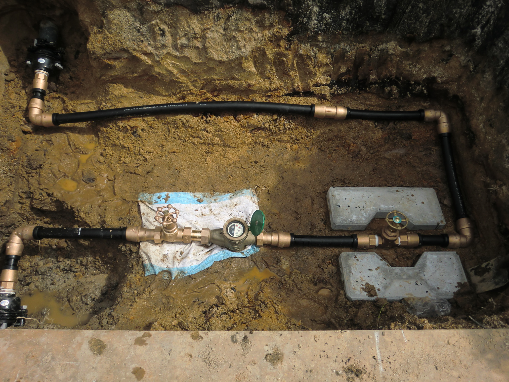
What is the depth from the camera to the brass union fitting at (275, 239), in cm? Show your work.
Opposite edges: (256, 239), (290, 239)
True span across the line of sight: about 15.1 cm
Span in pixels = 290 - 256 = 34 px
Focal length: about 380 px
Depth = focal length * true span / span in pixels = 380 * 15.1 / 34 = 168.8 cm
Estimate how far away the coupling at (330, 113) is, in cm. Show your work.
Opposite edges: (314, 111), (346, 113)
True span across the line of sight: about 17.1 cm
Span in pixels = sqrt((346 - 314)^2 + (113 - 111)^2) = 32 px
Depth = focal length * true span / span in pixels = 380 * 17.1 / 32 = 203.1 cm
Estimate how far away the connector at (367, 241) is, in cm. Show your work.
Opposite edges: (357, 241), (381, 241)
True span across the line of sight: about 10.5 cm
Span in pixels = 381 - 357 = 24 px
Depth = focal length * true span / span in pixels = 380 * 10.5 / 24 = 166.2 cm
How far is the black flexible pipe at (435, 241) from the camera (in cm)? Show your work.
Opposite edges: (419, 240), (449, 240)
True span across the line of sight: about 13.0 cm
Span in pixels = 449 - 419 = 30 px
Depth = focal length * true span / span in pixels = 380 * 13.0 / 30 = 164.7 cm
